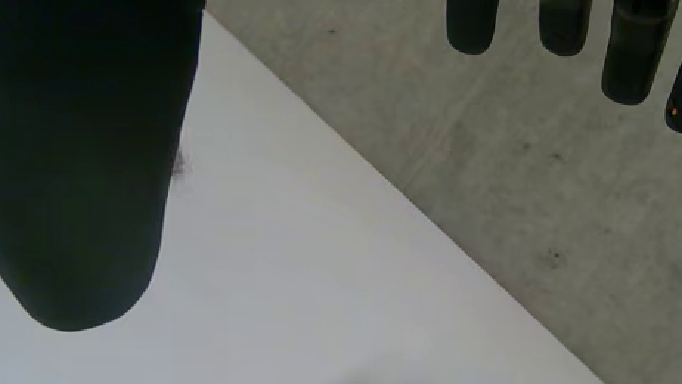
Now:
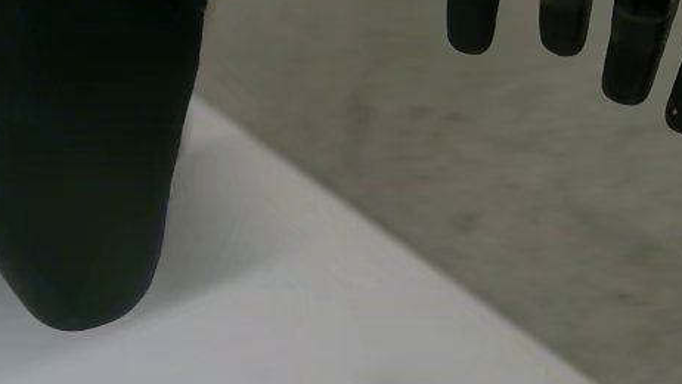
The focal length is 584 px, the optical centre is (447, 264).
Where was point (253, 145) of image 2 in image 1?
[355, 158]
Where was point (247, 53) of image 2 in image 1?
[362, 71]
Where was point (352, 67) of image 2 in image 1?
[461, 95]
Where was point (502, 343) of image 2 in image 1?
[576, 383]
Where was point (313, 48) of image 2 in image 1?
[426, 72]
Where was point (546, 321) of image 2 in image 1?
[621, 367]
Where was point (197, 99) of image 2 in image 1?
[308, 108]
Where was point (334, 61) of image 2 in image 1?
[445, 87]
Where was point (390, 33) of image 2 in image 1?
[503, 66]
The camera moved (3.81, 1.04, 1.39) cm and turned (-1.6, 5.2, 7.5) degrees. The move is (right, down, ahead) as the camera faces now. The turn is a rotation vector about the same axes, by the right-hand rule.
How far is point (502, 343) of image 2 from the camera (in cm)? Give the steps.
Match in image 1: (576, 383)
Lens distortion: small
Without the rotation = (576, 383) rotated by (1.6, -5.2, -7.5) degrees = (534, 350)
Parallax in x = 534 - 502 = 32 px
Pixels from centre = 534 - 447 = 87 px
Depth = (focal length × move right - pixels from centre × move ahead) / parallax = (584 × 3.81 - 87 × 1.39) / 32 = (2225.04 - 120.93) / 32 = 2104.11 / 32 = 65.8 cm
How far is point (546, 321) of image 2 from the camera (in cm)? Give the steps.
Match in image 1: (621, 367)
Lens distortion: small
Without the rotation = (621, 367) rotated by (1.6, -5.2, -7.5) degrees = (575, 329)
Parallax in x = 575 - 546 = 29 px
Pixels from centre = 575 - 447 = 128 px
Depth = (focal length × move right - pixels from centre × move ahead) / parallax = (584 × 3.81 - 128 × 1.39) / 29 = (2225.04 - 177.92) / 29 = 2047.12 / 29 = 70.6 cm
